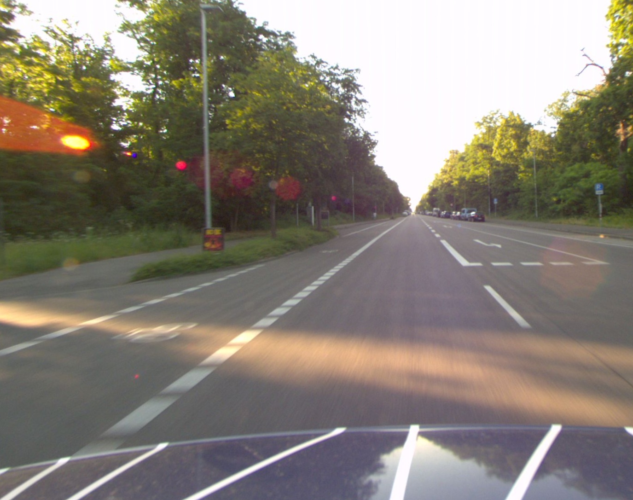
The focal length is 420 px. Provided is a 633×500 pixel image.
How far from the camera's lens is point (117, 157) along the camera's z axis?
37.6 m

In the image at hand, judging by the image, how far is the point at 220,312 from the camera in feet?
27.1

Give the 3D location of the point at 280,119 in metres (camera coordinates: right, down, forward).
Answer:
(-1.21, -5.13, 16.82)

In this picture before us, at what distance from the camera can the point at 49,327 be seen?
847 centimetres

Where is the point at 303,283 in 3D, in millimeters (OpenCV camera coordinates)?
(-175, 805, 10799)

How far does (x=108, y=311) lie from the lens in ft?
31.0

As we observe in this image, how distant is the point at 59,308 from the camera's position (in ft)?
34.1

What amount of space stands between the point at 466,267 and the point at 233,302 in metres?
6.32

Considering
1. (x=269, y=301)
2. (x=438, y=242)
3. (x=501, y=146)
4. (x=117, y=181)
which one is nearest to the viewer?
(x=269, y=301)

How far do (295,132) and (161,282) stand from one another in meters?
7.98

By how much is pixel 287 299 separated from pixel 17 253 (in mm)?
12005

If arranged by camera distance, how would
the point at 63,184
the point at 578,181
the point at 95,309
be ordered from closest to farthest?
the point at 95,309 → the point at 63,184 → the point at 578,181

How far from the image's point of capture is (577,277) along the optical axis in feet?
29.2

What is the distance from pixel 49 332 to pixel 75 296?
4484 millimetres

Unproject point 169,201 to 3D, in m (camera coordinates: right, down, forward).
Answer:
(-8.12, -2.99, 27.34)

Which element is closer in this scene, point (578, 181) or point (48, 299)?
point (48, 299)

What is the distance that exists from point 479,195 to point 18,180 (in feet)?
208

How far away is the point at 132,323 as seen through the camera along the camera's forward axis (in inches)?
317

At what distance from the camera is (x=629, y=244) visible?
17.1 m

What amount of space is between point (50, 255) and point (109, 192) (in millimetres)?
20586

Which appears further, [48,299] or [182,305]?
[48,299]

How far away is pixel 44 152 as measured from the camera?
2587 centimetres

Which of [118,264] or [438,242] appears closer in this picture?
[118,264]
